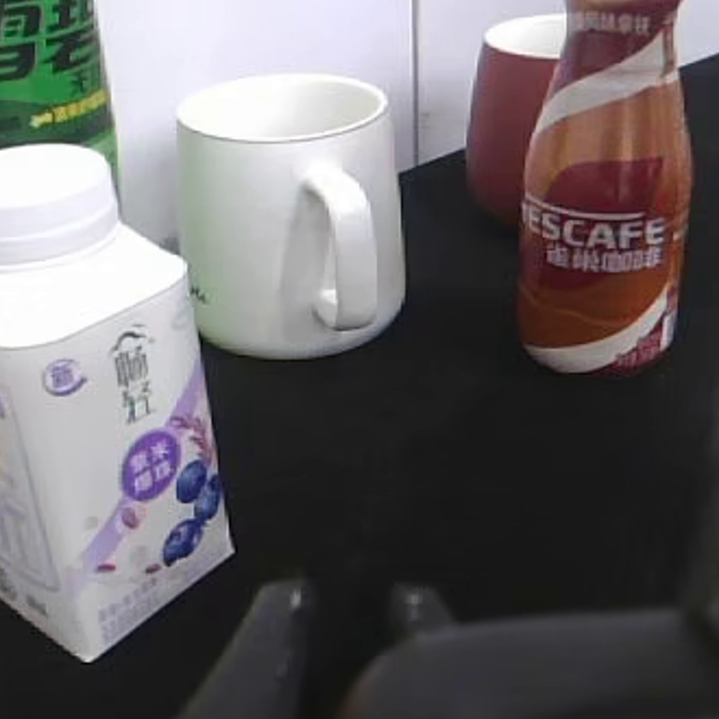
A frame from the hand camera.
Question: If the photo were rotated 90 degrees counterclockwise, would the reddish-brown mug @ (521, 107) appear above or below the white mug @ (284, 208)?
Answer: above

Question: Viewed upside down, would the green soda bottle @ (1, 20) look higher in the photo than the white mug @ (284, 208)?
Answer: no

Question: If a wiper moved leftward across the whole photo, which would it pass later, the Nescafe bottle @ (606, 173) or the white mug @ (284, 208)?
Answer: the white mug

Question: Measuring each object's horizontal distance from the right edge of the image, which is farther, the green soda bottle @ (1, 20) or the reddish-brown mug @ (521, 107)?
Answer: the green soda bottle

